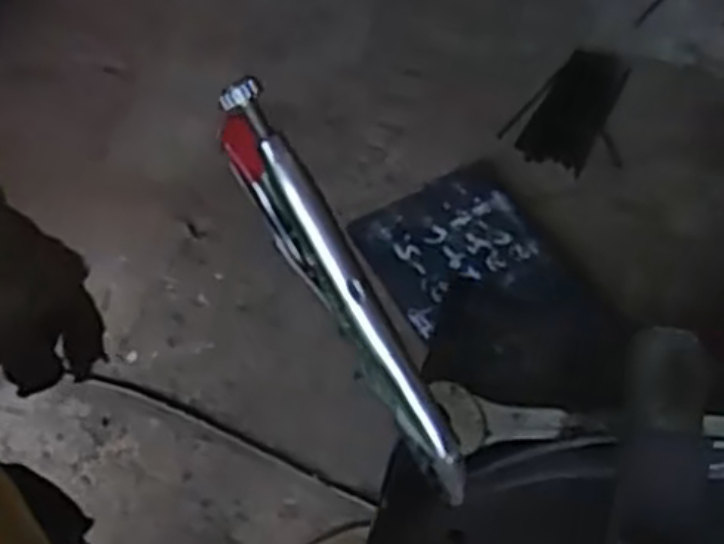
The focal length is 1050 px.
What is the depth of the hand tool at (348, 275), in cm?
40.8
